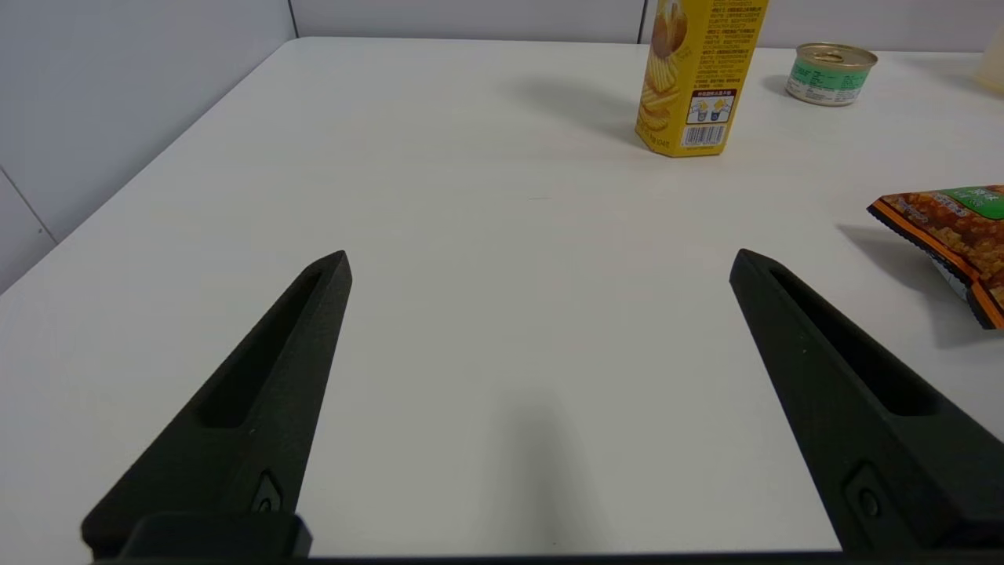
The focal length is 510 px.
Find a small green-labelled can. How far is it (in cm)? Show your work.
Pixel: (831, 67)
Endpoints: (795, 63), (863, 84)
Span in the image = sqrt((863 - 795)^2 + (84 - 63)^2) = 71 px
Real span ≈ 6.0 cm
Depth = focal length * real span / span in the image = 510 * 6.0 / 71 = 43.1 cm
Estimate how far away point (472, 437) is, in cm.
20.0
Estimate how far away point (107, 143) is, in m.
0.332
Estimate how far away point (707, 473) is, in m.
0.189
